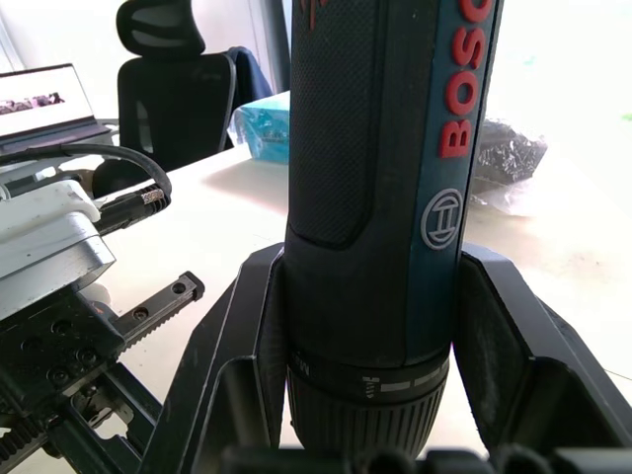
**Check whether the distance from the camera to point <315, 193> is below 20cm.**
yes

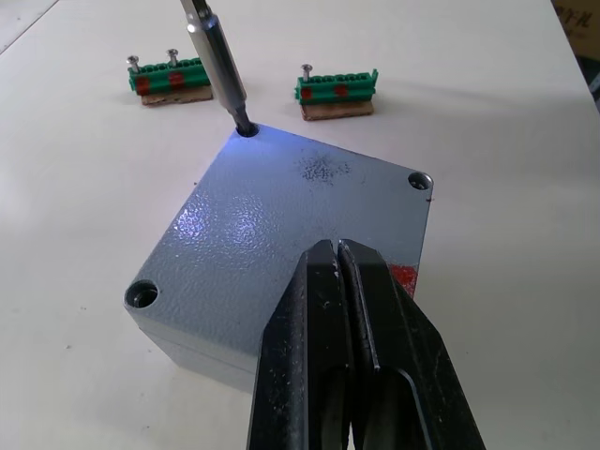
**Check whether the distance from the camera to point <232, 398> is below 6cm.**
no

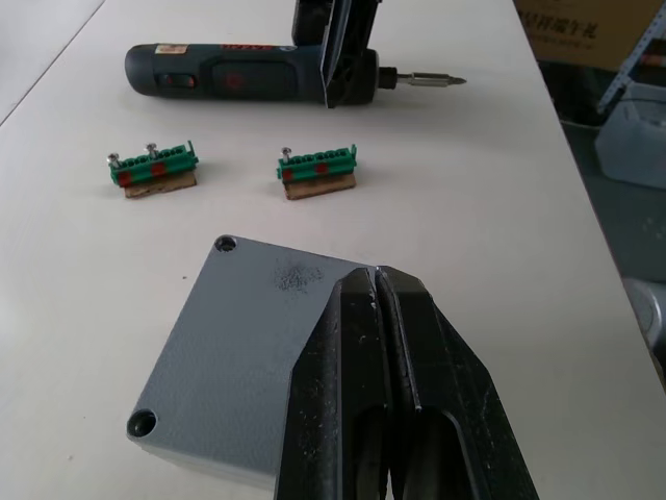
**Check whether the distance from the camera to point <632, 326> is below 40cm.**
yes

